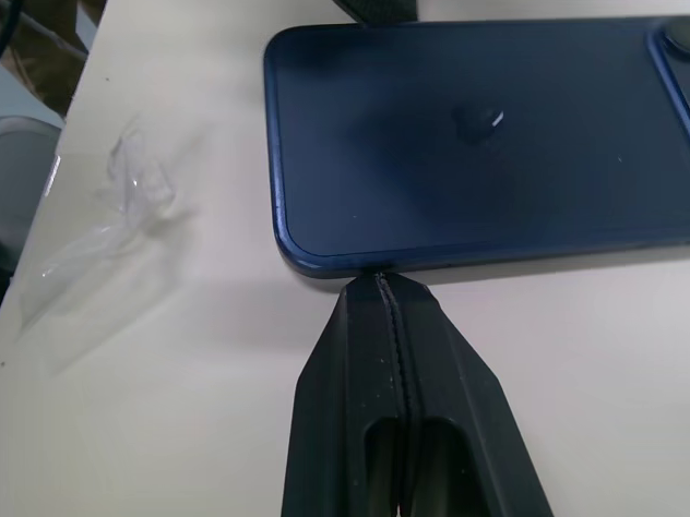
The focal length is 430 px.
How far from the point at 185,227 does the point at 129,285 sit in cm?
2.0

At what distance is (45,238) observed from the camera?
4.44 inches

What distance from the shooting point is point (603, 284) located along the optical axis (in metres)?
0.11

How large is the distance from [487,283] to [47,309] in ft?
0.36

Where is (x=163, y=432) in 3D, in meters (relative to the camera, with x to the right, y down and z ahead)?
(-0.040, 0.039, 0.095)

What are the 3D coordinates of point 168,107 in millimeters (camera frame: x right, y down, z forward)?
(-54, -47, 131)

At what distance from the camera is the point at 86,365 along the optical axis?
0.10 meters

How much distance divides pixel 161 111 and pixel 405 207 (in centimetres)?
8.3

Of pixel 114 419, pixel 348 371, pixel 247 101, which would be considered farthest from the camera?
pixel 247 101

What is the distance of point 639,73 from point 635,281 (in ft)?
0.21

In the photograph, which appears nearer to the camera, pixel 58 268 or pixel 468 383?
pixel 468 383

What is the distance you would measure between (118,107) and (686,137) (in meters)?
0.16

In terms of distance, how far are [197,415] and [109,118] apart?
0.09 metres

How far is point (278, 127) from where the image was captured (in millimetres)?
109

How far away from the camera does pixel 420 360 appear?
0.06 m

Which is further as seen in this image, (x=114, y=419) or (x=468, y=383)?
(x=114, y=419)

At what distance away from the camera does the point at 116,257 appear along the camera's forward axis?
0.11m

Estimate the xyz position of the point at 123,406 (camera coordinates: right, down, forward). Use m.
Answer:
(-0.051, 0.034, 0.097)

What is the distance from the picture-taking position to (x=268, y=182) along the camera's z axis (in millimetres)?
120

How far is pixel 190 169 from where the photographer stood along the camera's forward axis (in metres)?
0.12

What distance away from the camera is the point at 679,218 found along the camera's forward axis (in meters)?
0.11

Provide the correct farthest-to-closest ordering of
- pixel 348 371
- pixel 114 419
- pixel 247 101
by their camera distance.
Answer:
pixel 247 101 → pixel 114 419 → pixel 348 371

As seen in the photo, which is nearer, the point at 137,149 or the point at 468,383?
the point at 468,383
